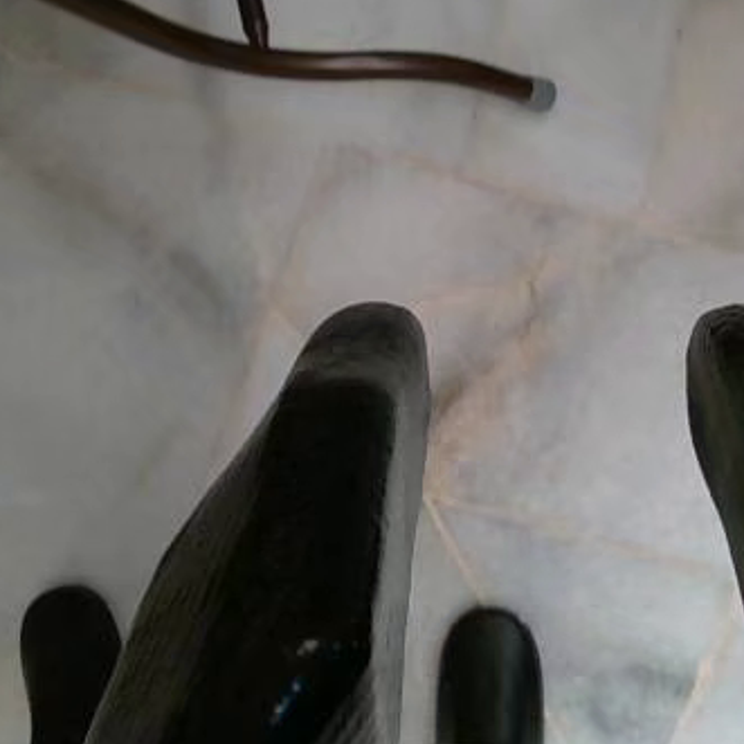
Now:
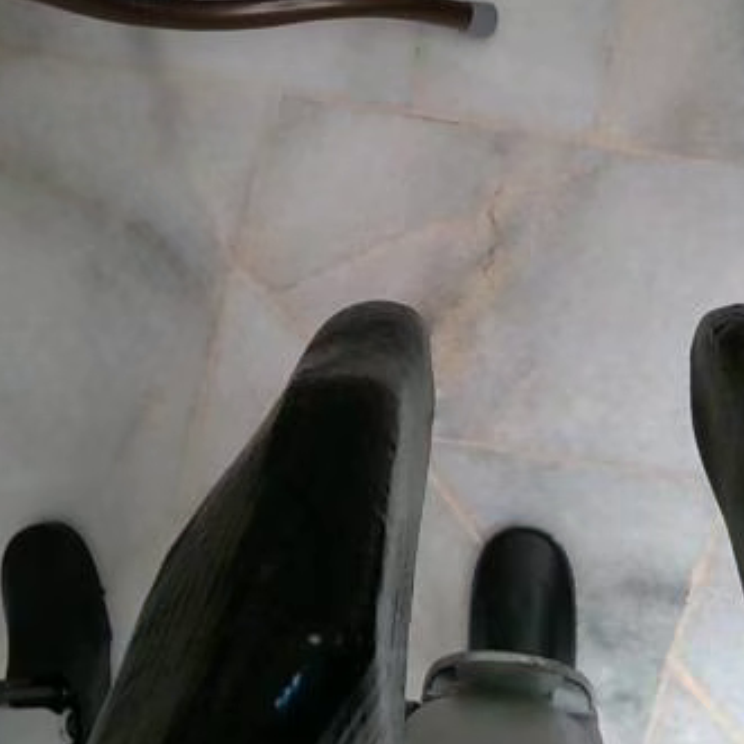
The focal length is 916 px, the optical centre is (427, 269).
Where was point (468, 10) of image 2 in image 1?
[528, 84]
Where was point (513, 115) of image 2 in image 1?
[562, 190]
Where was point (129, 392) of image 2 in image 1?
[153, 421]
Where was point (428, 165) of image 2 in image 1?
[473, 229]
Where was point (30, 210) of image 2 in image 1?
[76, 229]
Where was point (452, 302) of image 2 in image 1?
[485, 369]
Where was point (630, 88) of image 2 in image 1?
[679, 177]
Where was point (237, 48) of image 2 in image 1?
[297, 94]
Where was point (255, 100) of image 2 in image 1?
[310, 146]
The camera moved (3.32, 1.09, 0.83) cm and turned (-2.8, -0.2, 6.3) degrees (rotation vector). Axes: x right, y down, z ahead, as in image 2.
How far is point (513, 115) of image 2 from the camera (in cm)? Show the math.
In image 1: (562, 190)
Lens distortion: small
Without the rotation = (562, 190) rotated by (2.8, 0.2, -6.3) degrees = (554, 130)
Parallax in x = 554 − 513 = 41 px
Pixels from centre = 554 − 427 = 127 px
Depth = (focal length × move right − pixels from centre × move ahead) ÷ parallax = (916 × 3.32 − 127 × 0.83) ÷ 41 = (3041.12 − 105.41) ÷ 41 = 2935.71 ÷ 41 = 71.6 cm
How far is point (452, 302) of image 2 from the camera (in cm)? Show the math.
In image 1: (485, 369)
Lens distortion: small
Without the rotation = (485, 369) rotated by (2.8, 0.2, -6.3) degrees = (496, 317)
Parallax in x = 496 − 452 = 44 px
Pixels from centre = 496 − 427 = 69 px
Depth = (focal length × move right − pixels from centre × move ahead) ÷ parallax = (916 × 3.32 − 69 × 0.83) ÷ 44 = (3041.12 − 57.27) ÷ 44 = 2983.85 ÷ 44 = 67.8 cm
